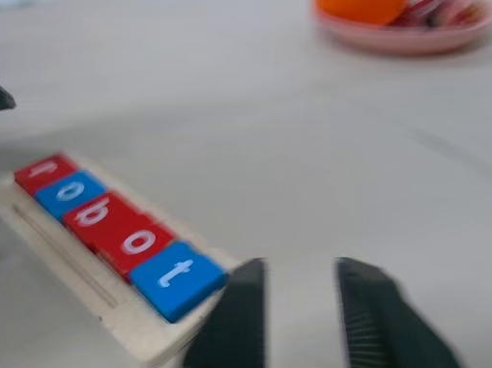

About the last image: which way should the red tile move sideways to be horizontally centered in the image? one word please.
right
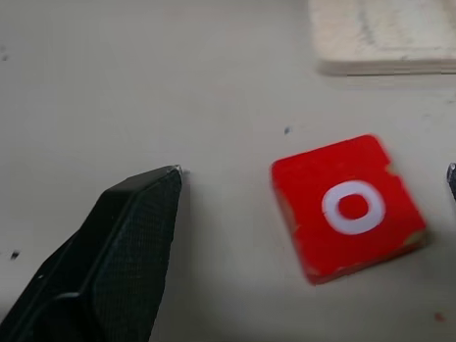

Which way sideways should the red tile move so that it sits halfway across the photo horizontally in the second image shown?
left
